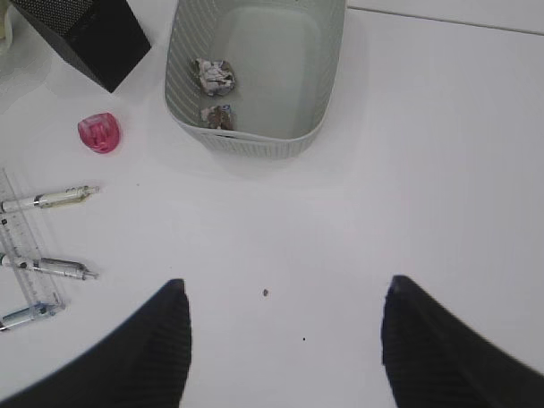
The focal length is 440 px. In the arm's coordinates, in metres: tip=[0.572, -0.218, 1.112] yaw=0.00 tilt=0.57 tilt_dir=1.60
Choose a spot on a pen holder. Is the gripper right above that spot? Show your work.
Pen holder: pixel (96, 35)
Going straight down, the gripper lands at: (283, 269)
Offset right in the picture ~ -0.175 m
Offset up in the picture ~ 0.222 m
Picture right, in the arm's axes = (cos(yaw), sin(yaw)) = (cos(0.00), sin(0.00)) = (1.000, 0.000)
Picture up, in the arm's axes = (-sin(yaw), cos(yaw)) = (0.000, 1.000)
Move = offset right * picture right + offset up * picture up = -0.175 * (1.000, 0.000) + 0.222 * (0.000, 1.000) = (-0.175, 0.222) m
New position = tip + move = (0.572, -0.218) + (-0.175, 0.222) = (0.397, 0.004) m
Distance to move = sqrt((-0.175)**2 + 0.222**2) = 0.283 m
Lined up (within 0.02 m)? 0.283 >= 0.02, so no
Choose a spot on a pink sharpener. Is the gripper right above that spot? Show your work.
Pink sharpener: pixel (100, 133)
Going straight down, the gripper lands at: (283, 269)
Offset right in the picture ~ -0.190 m
Offset up in the picture ~ 0.143 m
Picture right, in the arm's axes = (cos(yaw), sin(yaw)) = (cos(0.00), sin(0.00)) = (1.000, 0.000)
Picture up, in the arm's axes = (-sin(yaw), cos(yaw)) = (0.000, 1.000)
Move = offset right * picture right + offset up * picture up = -0.190 * (1.000, 0.000) + 0.143 * (0.000, 1.000) = (-0.190, 0.143) m
New position = tip + move = (0.572, -0.218) + (-0.190, 0.143) = (0.382, -0.075) m
Distance to move = sqrt((-0.190)**2 + 0.143**2) = 0.238 m
Lined up (within 0.02 m)? 0.238 >= 0.02, so no
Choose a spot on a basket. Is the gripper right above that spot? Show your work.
Basket: pixel (279, 45)
Going straight down, the gripper lands at: (283, 269)
Offset right in the picture ~ -0.002 m
Offset up in the picture ~ 0.252 m
Picture right, in the arm's axes = (cos(yaw), sin(yaw)) = (cos(0.00), sin(0.00)) = (1.000, 0.000)
Picture up, in the arm's axes = (-sin(yaw), cos(yaw)) = (0.000, 1.000)
Move = offset right * picture right + offset up * picture up = -0.002 * (1.000, 0.000) + 0.252 * (0.000, 1.000) = (-0.002, 0.252) m
New position = tip + move = (0.572, -0.218) + (-0.002, 0.252) = (0.570, 0.034) m
Distance to move = sqrt((-0.002)**2 + 0.252**2) = 0.252 m
Lined up (within 0.02 m)? 0.252 >= 0.02, so no
